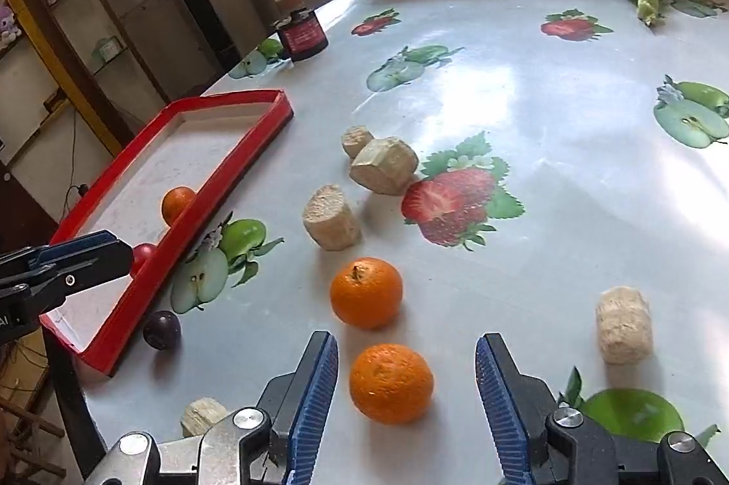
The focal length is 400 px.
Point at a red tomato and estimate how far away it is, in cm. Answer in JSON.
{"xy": [141, 251], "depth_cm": 25.6}
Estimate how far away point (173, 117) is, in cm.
43.8
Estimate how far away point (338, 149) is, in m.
0.312
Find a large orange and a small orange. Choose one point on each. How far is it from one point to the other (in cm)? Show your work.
Large orange: pixel (368, 286), depth ≈ 18.3 cm
Small orange: pixel (390, 380), depth ≈ 14.9 cm
Difference in the image plane ≈ 3.5 cm
Depth difference = 18.3 − 14.9 = 3.4 cm
Straight-line distance = √(difference in the image plane² + depth difference²) = √(3.5² + 3.4²) = 4.9 cm
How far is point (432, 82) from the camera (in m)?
0.338
